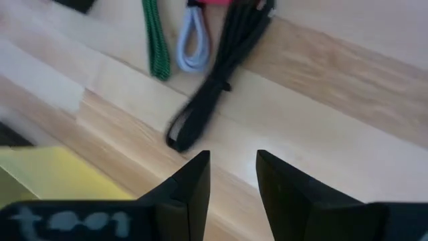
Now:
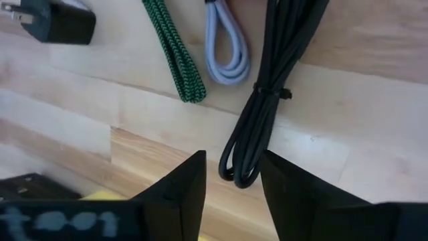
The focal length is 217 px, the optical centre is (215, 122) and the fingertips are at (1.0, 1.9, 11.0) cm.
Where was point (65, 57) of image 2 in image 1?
[62, 20]
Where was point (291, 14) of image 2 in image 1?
[240, 29]
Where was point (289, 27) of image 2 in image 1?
[237, 38]
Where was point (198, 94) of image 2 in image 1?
[164, 73]
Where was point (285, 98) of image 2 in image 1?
[226, 90]
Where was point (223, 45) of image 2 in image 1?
[192, 41]
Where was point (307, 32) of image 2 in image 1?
[248, 44]
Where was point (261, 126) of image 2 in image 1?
[203, 109]
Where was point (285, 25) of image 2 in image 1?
[234, 35]
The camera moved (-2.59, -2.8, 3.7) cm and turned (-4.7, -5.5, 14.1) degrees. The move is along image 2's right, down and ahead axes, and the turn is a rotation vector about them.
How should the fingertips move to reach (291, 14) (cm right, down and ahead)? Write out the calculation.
Same point in image 1: (240, 29)
Lens distortion: small
With the camera's turn undone = (240, 29) rotated by (4.7, 5.5, -14.1) degrees = (236, 0)
Shift in x = 236 - 291 = -55 px
Pixels from centre = 236 - 215 = 21 px
Depth = (focal length * move right - pixels from centre * move ahead) / shift = (217 * (-2.59) - 21 * 3.7) / (-55) = (-562.03 - 77.7) / (-55) = -639.73 / (-55) = 11.6 cm
Right of the camera = (x - centre x) * depth / focal length = (291 - 215) * 11.6 / 217 = 4.1 cm
Down from the camera = (y - centre y) * depth / focal length = (14 - 122) * 11.6 / 217 = -5.8 cm
From the fingertips = (right, down, depth) - fingertips = (4.1, -5.8, 11.6) - (1.0, 1.9, 11.0) = (3.1, -7.7, 0.6) cm
If I closed now, would that point be between the fingertips? no
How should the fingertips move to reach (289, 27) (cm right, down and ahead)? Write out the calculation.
Same point in image 1: (237, 38)
Lens distortion: small
With the camera's turn undone = (237, 38) rotated by (4.7, 5.5, -14.1) degrees = (235, 10)
Shift in x = 235 - 289 = -54 px
Pixels from centre = 235 - 215 = 20 px
Depth = (focal length * move right - pixels from centre * move ahead) / shift = (217 * (-2.59) - 20 * 3.7) / (-54) = (-562.03 - 74) / (-54) = -636.03 / (-54) = 11.8 cm
Right of the camera = (x - centre x) * depth / focal length = (289 - 215) * 11.8 / 217 = 4.0 cm
Down from the camera = (y - centre y) * depth / focal length = (27 - 122) * 11.8 / 217 = -5.2 cm
From the fingertips = (right, down, depth) - fingertips = (4.0, -5.2, 11.8) - (1.0, 1.9, 11.0) = (3.0, -7.1, 0.8) cm
If I closed now, would that point be between the fingertips? no
